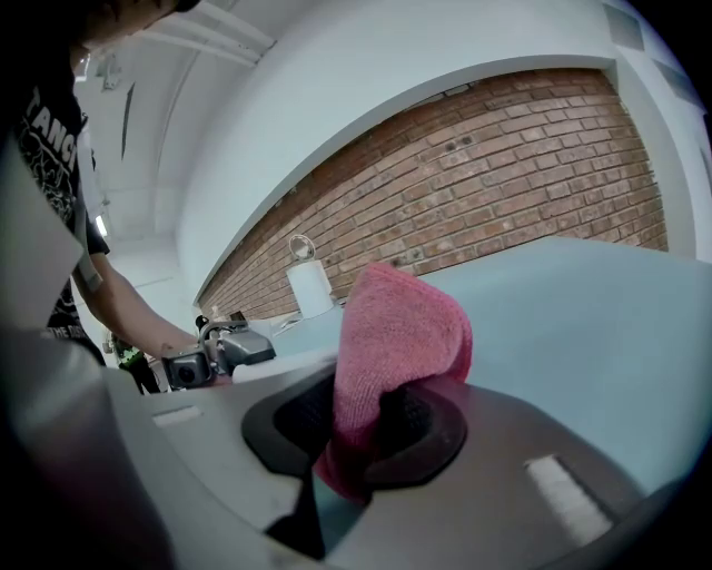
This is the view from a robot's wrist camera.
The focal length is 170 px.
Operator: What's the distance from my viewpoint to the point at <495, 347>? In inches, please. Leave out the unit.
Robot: 5.8
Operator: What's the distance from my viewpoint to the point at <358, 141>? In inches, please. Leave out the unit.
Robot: 25.2
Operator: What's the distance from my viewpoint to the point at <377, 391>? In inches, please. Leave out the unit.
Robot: 3.1
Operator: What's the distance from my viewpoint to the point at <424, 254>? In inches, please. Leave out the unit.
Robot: 25.1
